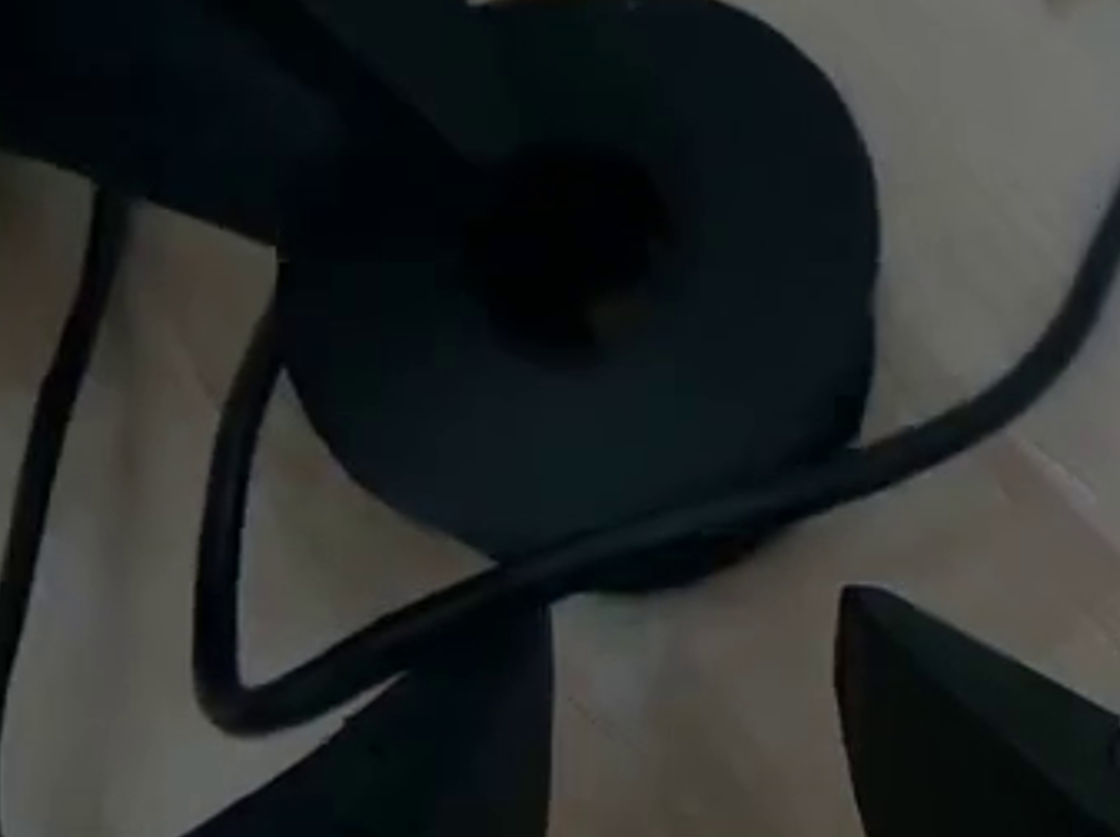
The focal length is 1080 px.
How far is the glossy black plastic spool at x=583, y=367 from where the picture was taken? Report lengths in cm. 11.9 centimetres.
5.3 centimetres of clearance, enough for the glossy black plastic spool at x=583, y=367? No
